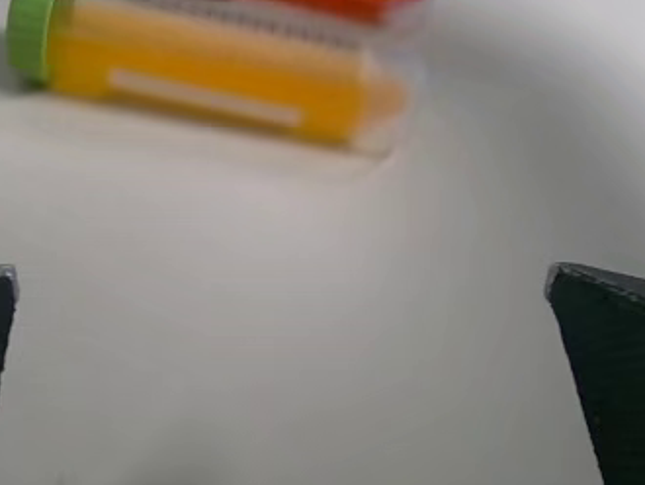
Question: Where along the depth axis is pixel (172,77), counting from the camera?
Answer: 21.3 cm

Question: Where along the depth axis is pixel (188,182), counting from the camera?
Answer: 20.0 cm

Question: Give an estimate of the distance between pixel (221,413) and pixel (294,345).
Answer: 2.5 cm

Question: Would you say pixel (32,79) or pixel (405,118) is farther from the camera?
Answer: pixel (405,118)

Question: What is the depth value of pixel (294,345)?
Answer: 17.0 cm

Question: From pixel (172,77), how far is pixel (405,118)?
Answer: 7.5 cm

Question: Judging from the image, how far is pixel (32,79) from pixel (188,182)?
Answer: 5.9 cm

